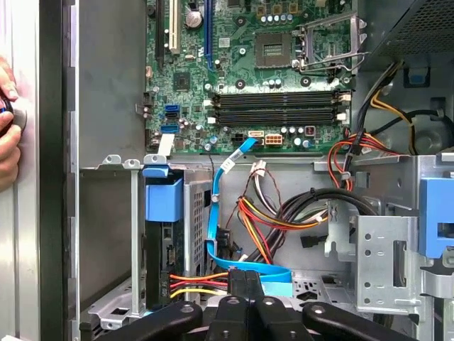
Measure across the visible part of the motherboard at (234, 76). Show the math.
True size ≈ 24.6 cm
Opposite edges: (146, 76), (353, 76)
Size in the image = 353 - 146 = 207 px
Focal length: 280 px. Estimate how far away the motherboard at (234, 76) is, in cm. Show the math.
Distance = focal length · true size / size in the image = 280 · 24.6 / 207 = 33.3 cm
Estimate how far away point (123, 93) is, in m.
0.311
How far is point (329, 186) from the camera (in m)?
0.330
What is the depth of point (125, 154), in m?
0.318
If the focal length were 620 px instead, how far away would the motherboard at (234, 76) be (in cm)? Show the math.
Distance = focal length · true size / size in the image = 620 · 24.6 / 207 = 73.7 cm
